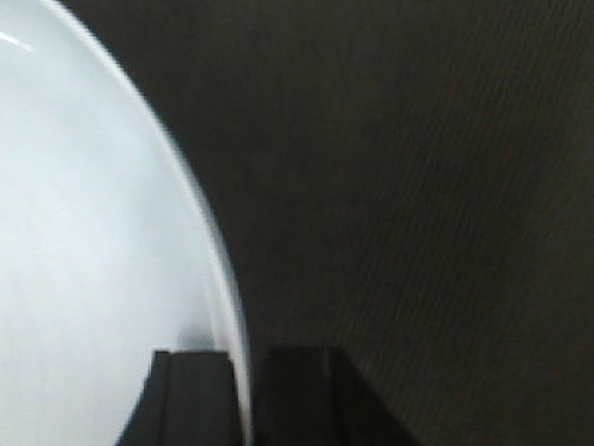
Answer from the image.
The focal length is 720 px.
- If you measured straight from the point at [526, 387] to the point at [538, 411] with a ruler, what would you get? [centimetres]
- approximately 0.7 cm
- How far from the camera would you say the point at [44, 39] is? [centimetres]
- approximately 13.8 cm
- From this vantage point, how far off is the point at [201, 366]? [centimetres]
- approximately 10.5 cm
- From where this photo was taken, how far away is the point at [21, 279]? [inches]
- approximately 5.8 in
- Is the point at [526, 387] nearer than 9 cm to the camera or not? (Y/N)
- N
